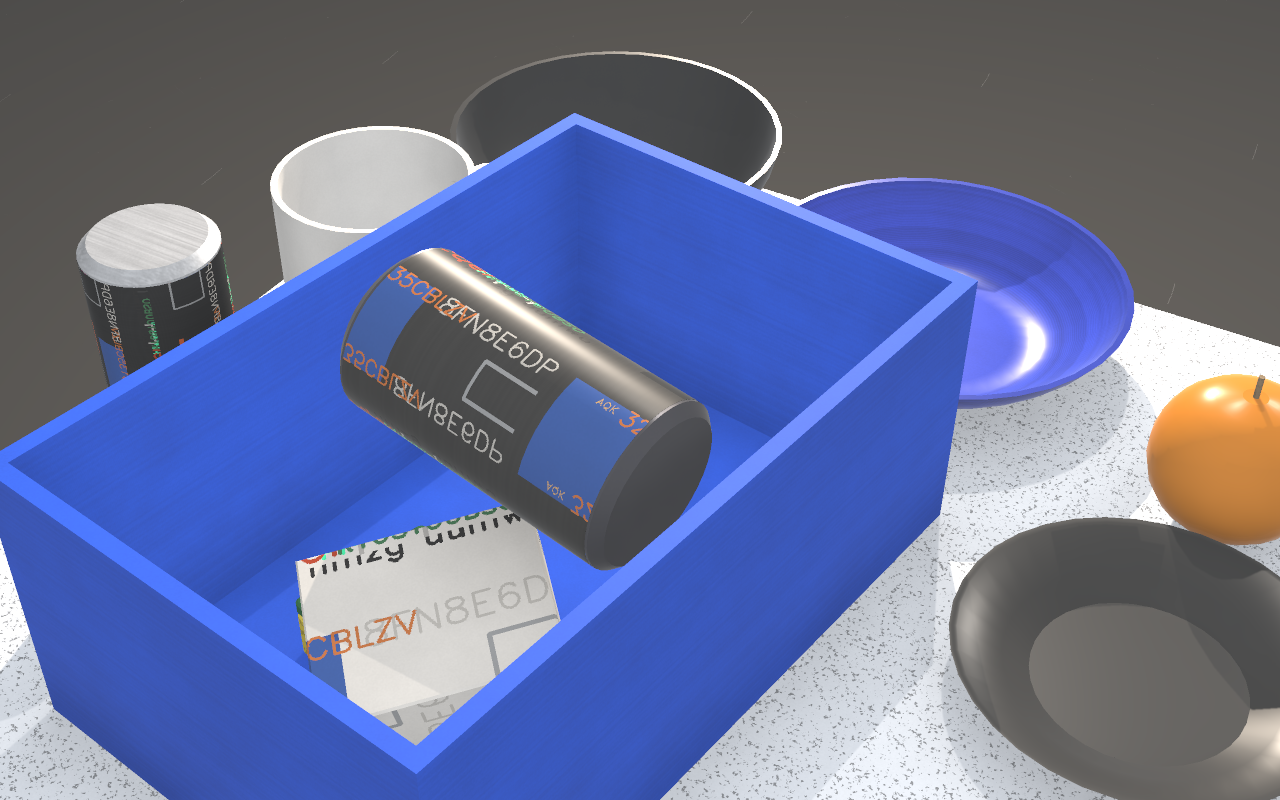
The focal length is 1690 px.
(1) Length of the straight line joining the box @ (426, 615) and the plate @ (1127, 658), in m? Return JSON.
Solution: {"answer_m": 0.269}
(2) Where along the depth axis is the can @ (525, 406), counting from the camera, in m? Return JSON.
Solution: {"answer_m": 0.556}
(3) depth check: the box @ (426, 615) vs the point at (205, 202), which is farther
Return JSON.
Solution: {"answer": "point at (205, 202)"}
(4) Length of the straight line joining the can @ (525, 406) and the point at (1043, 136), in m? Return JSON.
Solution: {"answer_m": 1.931}
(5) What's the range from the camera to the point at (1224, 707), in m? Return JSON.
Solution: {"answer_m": 0.628}
